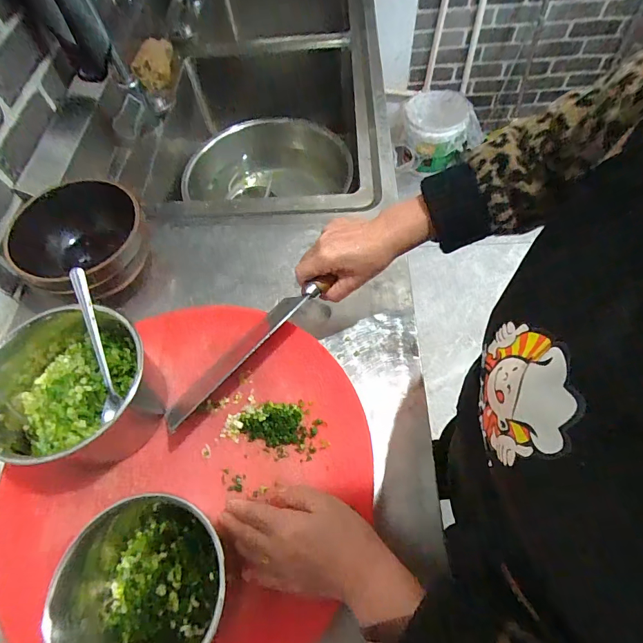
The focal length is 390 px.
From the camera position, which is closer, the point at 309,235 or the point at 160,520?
the point at 160,520

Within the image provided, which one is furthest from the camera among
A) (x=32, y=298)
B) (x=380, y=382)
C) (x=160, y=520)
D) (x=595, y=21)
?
(x=595, y=21)

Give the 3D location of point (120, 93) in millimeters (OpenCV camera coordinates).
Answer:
(-404, -457, 784)

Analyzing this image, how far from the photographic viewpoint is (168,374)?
48.3 cm

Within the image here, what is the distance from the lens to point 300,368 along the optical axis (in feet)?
1.586

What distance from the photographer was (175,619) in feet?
1.091

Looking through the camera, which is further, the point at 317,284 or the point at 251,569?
the point at 317,284

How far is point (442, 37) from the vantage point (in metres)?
1.458

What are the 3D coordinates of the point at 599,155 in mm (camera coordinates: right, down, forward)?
(219, -131, 307)

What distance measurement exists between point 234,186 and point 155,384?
0.681 m

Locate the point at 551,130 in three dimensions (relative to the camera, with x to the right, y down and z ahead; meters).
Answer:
(0.207, -0.171, 0.350)

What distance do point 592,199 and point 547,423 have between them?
0.909 feet

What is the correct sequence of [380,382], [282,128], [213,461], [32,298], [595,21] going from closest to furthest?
[213,461] < [380,382] < [32,298] < [282,128] < [595,21]

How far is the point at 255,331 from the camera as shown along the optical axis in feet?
1.641

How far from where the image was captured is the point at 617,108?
0.278 m

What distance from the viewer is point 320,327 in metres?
0.562

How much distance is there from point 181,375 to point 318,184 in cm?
69.6

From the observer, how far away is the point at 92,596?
36.1 cm

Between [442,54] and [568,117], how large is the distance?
146.7 cm

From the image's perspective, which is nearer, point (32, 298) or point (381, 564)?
point (381, 564)

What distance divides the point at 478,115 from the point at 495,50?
0.227 meters

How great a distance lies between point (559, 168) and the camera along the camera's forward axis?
1.163 ft

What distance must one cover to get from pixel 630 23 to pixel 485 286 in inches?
43.35
